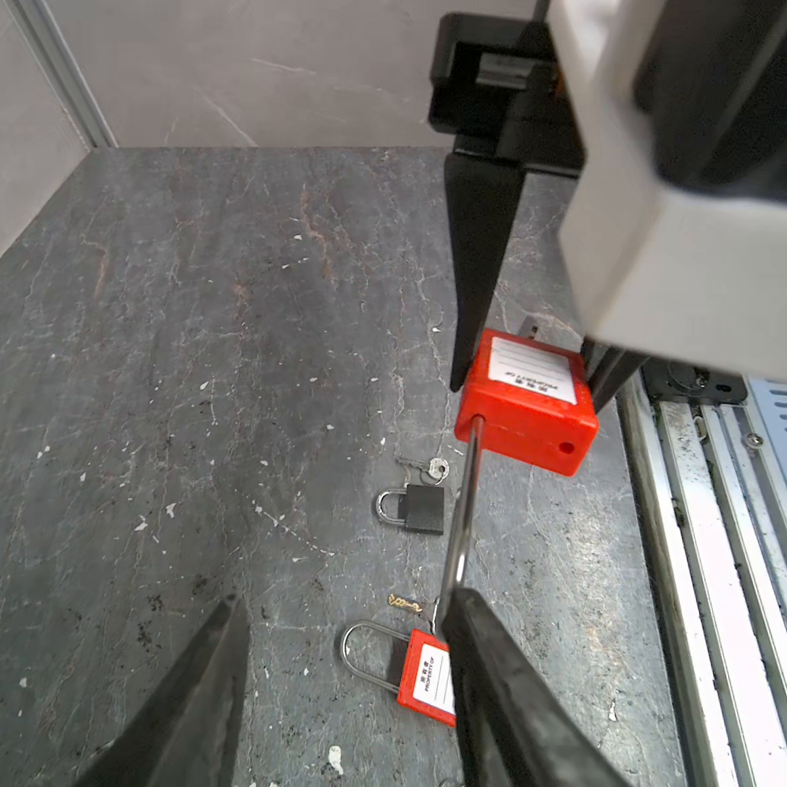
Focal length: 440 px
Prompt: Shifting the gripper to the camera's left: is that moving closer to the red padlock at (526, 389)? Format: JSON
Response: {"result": "no"}

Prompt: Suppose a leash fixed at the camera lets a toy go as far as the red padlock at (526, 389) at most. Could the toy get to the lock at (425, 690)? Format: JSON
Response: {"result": "no"}

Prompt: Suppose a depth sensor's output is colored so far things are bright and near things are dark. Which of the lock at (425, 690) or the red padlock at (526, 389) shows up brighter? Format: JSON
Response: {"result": "the lock"}

